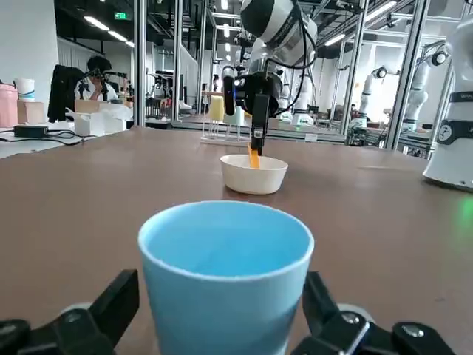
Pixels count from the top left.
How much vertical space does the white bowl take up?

I'd say 44 mm.

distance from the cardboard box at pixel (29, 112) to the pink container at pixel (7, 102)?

Approximately 147 mm.

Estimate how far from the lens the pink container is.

Around 1030 mm.

